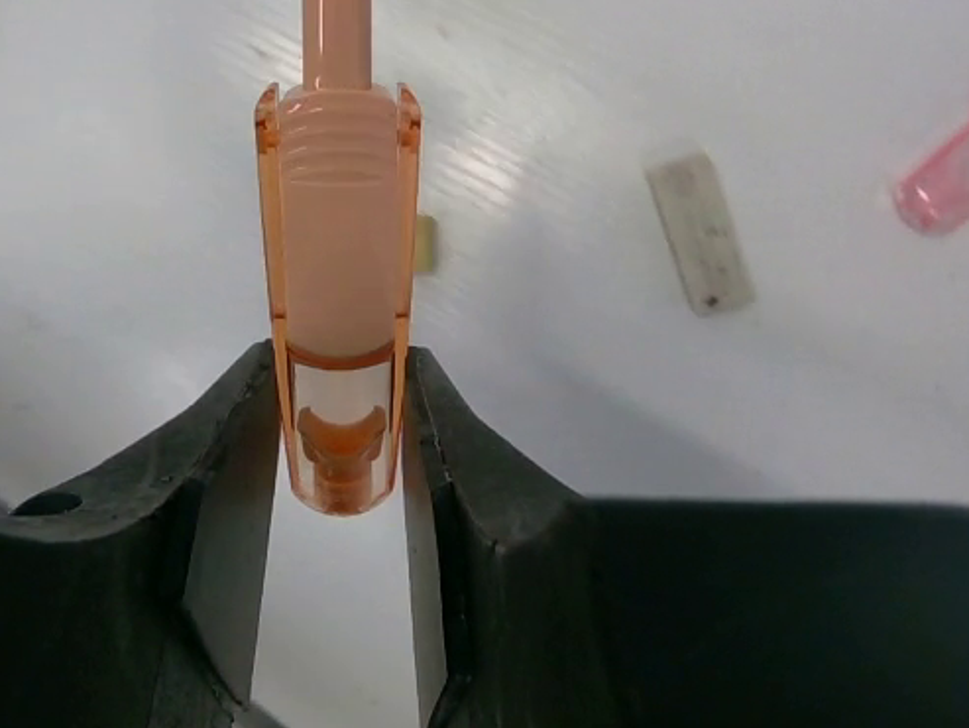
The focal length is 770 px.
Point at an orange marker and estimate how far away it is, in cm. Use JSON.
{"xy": [339, 142], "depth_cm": 12.0}
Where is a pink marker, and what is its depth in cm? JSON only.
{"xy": [936, 197], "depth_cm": 25.2}
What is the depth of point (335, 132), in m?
0.119
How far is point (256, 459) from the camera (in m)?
0.110
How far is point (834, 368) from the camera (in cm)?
26.5
